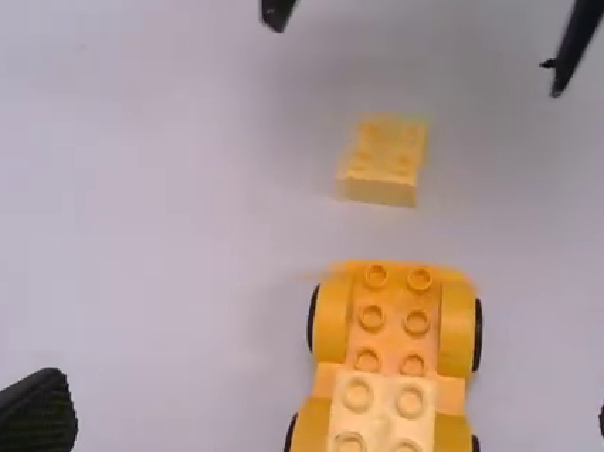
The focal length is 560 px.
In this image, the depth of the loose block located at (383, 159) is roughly 24.6 cm.
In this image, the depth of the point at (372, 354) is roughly 19.7 cm.
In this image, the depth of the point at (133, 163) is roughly 28.5 cm.
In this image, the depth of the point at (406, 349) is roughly 19.5 cm.
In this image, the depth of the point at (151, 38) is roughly 33.4 cm.
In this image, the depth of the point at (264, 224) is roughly 25.5 cm.
